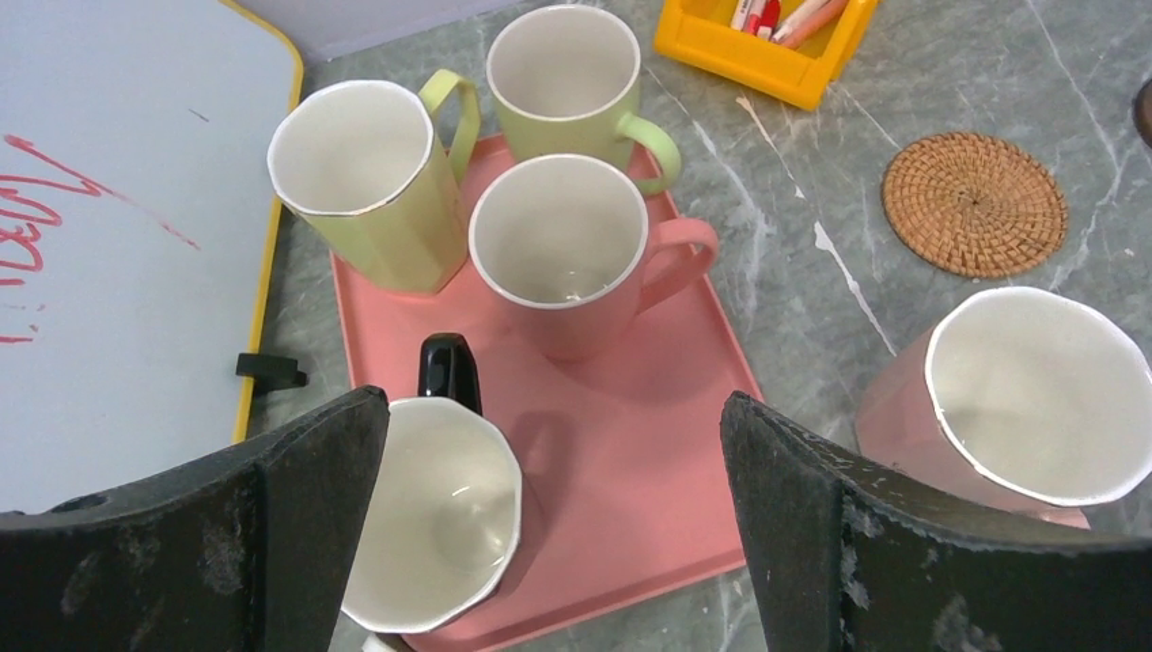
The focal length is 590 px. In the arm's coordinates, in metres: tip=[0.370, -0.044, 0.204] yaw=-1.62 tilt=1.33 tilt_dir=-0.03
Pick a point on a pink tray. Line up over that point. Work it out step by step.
Pink tray: pixel (610, 420)
Going straight down, the gripper lands at: (593, 508)
Error right in the image: about 0.011 m
Error up in the image: about 0.049 m
Image right, in the arm's axes = (cos(yaw), sin(yaw)) = (cos(-1.62), sin(-1.62)) = (-0.049, -0.999)
Image up, in the arm's axes = (-sin(yaw), cos(yaw)) = (0.999, -0.049)
Move = error right * image right + error up * image up = 0.011 * (-0.049, -0.999) + 0.049 * (0.999, -0.049) = (0.048, -0.013) m
Target = tip + move = (0.370, -0.044) + (0.048, -0.013) = (0.418, -0.057) m
Distance to move = sqrt(0.048^2 + (-0.013)^2) = 0.050 m
Already lined up (within 0.02 m)? 0.050 >= 0.02, so no
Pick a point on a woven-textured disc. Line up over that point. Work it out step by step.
Woven-textured disc: pixel (973, 200)
Going straight down, the gripper lands at: (593, 508)
Error right in the image: about 0.241 m
Error up in the image: about 0.184 m
Image right, in the arm's axes = (cos(yaw), sin(yaw)) = (cos(-1.62), sin(-1.62)) = (-0.049, -0.999)
Image up, in the arm's axes = (-sin(yaw), cos(yaw)) = (0.999, -0.049)
Move = error right * image right + error up * image up = 0.241 * (-0.049, -0.999) + 0.184 * (0.999, -0.049) = (0.172, -0.250) m
Target = tip + move = (0.370, -0.044) + (0.172, -0.250) = (0.542, -0.294) m
Distance to move = sqrt(0.172^2 + (-0.250)^2) = 0.303 m
Already lined up (within 0.02 m)? 0.303 >= 0.02, so no
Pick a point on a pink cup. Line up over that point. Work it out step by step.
Pink cup: pixel (565, 243)
Going straight down, the gripper lands at: (593, 508)
Error right in the image: about -0.012 m
Error up in the image: about 0.136 m
Image right, in the arm's axes = (cos(yaw), sin(yaw)) = (cos(-1.62), sin(-1.62)) = (-0.049, -0.999)
Image up, in the arm's axes = (-sin(yaw), cos(yaw)) = (0.999, -0.049)
Move = error right * image right + error up * image up = -0.012 * (-0.049, -0.999) + 0.136 * (0.999, -0.049) = (0.136, 0.005) m
Target = tip + move = (0.370, -0.044) + (0.136, 0.005) = (0.506, -0.039) m
Distance to move = sqrt(0.136^2 + 0.005^2) = 0.136 m
Already lined up (within 0.02 m)? 0.136 >= 0.02, so no
